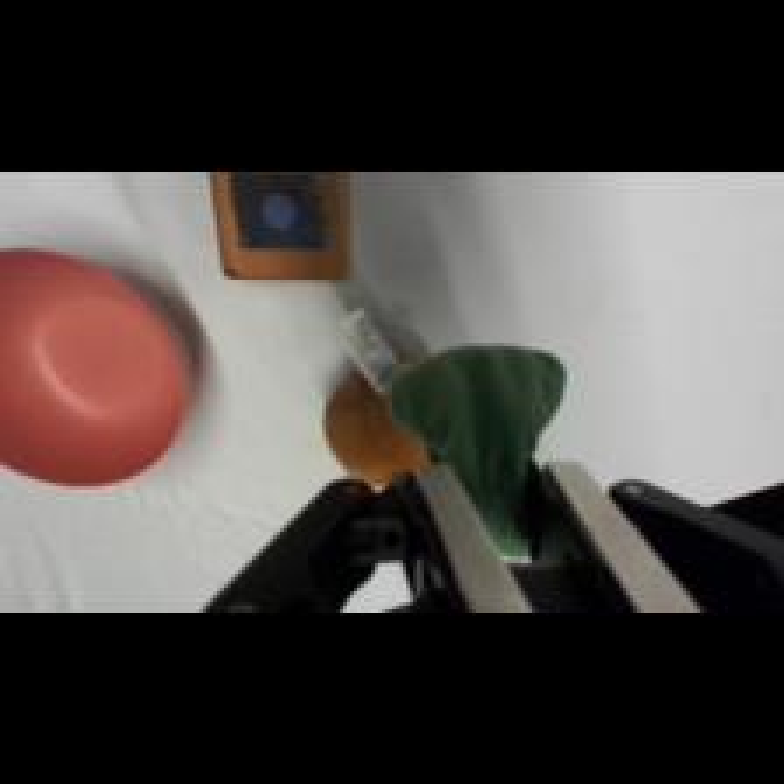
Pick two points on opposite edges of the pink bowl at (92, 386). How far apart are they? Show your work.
True size ≈ 16.2 cm
Opposite edges: (94, 267), (94, 484)
Size in the image = 484 - 267 = 217 px
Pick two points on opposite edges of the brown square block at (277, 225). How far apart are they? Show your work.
True size ≈ 8.4 cm
Opposite edges: (218, 225), (344, 225)
Size in the image = 344 - 218 = 126 px
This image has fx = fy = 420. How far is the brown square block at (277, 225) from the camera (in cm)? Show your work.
Depth = focal length × true size / size in the image = 420 × 8.4 / 126 = 28.0 cm
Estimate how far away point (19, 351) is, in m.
0.327
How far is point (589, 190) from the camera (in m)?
0.319
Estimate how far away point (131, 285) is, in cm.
28.0
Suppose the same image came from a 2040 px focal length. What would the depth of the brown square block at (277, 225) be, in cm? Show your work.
Depth = focal length × true size / size in the image = 2040 × 8.4 / 126 = 136.0 cm
